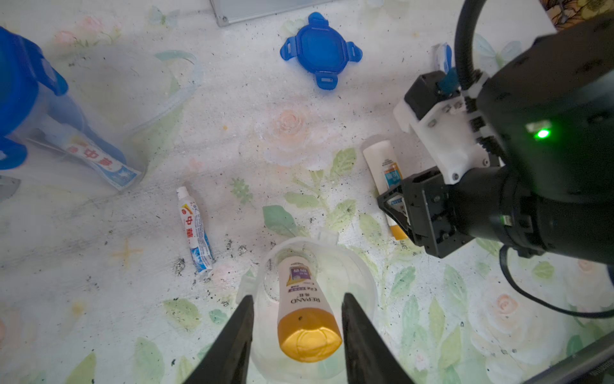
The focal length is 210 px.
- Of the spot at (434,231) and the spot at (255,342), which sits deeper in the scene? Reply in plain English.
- Between the spot at (255,342) and the spot at (434,231), the one that lies farther from the camera is the spot at (255,342).
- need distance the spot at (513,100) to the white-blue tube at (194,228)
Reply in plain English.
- Measured in 3D, the distance from the spot at (513,100) to the white-blue tube at (194,228) is 27.3 cm.
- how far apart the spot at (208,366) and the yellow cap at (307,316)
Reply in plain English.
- Going straight from the spot at (208,366) to the yellow cap at (307,316) covers 9.1 cm.
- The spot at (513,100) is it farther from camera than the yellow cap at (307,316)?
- no
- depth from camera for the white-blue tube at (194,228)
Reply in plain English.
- The white-blue tube at (194,228) sits 24.0 cm from the camera.
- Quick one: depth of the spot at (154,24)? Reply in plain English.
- Along the camera's viewing axis, the spot at (154,24) is 31.5 cm out.
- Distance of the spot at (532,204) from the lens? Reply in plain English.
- The range from the camera to the spot at (532,204) is 14.2 cm.
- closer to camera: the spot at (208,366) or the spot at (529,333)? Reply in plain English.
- Of the spot at (208,366) and the spot at (529,333), the camera is closer to the spot at (208,366).
